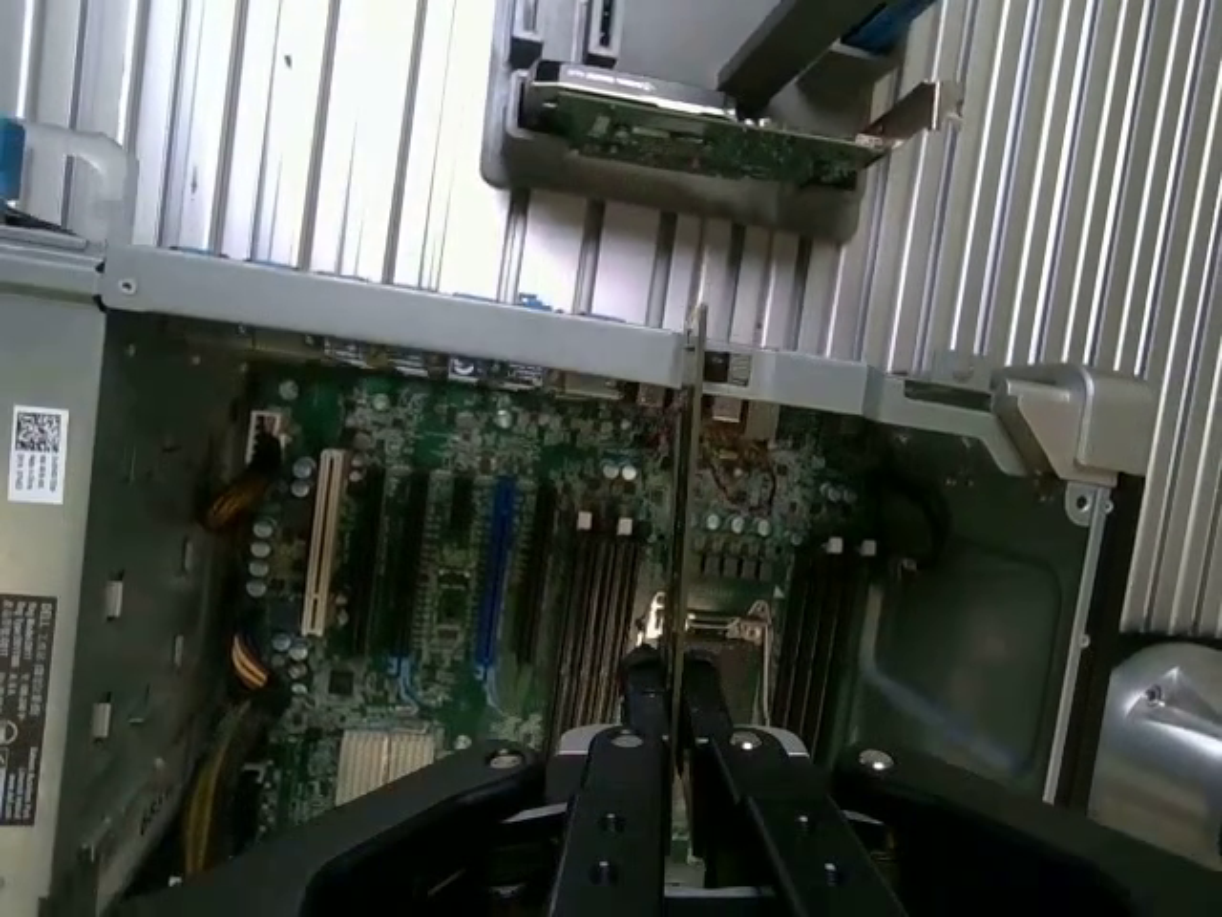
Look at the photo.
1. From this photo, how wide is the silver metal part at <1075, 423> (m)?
0.058 m
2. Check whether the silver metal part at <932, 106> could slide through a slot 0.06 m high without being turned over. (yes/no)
No
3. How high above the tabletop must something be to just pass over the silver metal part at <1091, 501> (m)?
0.164 m
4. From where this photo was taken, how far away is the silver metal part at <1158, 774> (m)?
0.454 m
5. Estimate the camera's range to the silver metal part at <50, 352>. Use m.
0.198 m
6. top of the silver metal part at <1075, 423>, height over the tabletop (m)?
0.166 m
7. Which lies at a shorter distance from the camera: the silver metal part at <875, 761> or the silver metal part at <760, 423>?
The silver metal part at <875, 761>
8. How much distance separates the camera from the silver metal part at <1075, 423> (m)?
0.267 m
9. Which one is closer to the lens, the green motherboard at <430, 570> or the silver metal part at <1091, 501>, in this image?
The silver metal part
